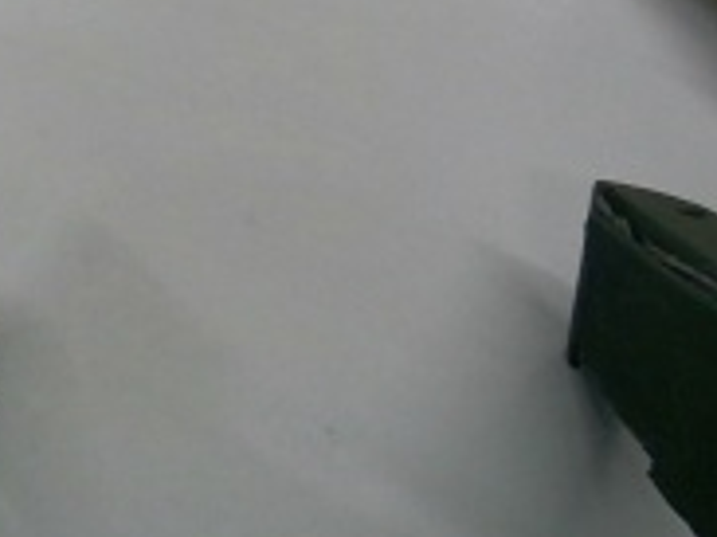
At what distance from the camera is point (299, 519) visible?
0.104 m

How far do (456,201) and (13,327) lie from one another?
0.207 ft

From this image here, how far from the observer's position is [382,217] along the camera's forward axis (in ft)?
0.396

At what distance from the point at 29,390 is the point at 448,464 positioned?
53mm

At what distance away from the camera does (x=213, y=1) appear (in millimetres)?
131

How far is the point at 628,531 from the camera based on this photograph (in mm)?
110

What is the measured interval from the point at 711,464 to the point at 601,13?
0.084 meters

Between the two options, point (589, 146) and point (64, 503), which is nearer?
point (64, 503)

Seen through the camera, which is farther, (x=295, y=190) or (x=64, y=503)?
(x=295, y=190)

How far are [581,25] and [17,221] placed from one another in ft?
0.301

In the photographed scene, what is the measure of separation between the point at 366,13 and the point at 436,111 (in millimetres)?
20

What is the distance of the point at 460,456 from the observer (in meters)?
0.110

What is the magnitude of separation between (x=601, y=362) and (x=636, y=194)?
18mm

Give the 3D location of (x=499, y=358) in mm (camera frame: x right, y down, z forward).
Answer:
(17, 11, 116)

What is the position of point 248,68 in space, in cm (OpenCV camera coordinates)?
(-1.7, -3.0, 12.7)

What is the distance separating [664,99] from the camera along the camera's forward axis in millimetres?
136

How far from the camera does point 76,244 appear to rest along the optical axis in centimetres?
11.2

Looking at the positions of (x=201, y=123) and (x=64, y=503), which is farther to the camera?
(x=201, y=123)

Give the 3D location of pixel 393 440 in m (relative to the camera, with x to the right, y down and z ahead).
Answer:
(0.004, 0.021, 0.109)

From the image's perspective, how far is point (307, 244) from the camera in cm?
11.7

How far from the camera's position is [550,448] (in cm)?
11.2
